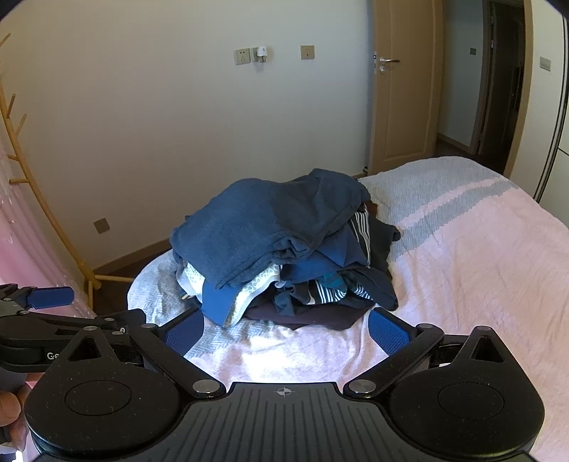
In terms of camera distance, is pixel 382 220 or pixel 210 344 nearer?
pixel 210 344

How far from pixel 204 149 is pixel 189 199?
1.205 ft

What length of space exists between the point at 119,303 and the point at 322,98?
2064mm

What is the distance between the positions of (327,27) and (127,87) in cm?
136.8

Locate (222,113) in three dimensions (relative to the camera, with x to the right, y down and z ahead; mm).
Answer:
(-361, -817, 1494)

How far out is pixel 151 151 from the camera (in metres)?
1.43

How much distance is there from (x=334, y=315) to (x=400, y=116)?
221.6 centimetres

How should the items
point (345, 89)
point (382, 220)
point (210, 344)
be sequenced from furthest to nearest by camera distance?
point (345, 89) > point (382, 220) > point (210, 344)

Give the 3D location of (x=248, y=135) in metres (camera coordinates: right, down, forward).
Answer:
(-0.210, -0.723, 1.660)

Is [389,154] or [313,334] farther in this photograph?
[389,154]

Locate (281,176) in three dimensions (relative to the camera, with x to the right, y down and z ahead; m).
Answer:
(0.013, -0.511, 1.958)

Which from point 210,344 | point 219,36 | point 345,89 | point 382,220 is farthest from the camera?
point 345,89

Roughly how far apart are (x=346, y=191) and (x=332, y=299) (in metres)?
0.26

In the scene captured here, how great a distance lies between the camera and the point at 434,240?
0.65 metres

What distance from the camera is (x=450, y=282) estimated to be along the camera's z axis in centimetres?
55.2

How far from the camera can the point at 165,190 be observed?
1623 mm

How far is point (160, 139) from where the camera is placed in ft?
4.63

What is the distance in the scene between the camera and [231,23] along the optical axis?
3.772 feet

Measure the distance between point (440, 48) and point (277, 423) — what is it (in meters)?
3.10

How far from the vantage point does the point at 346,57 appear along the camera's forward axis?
1.57 meters

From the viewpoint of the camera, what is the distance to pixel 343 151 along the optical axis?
2070 millimetres

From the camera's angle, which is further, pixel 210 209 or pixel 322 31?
pixel 322 31

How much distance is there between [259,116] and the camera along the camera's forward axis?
1606 millimetres
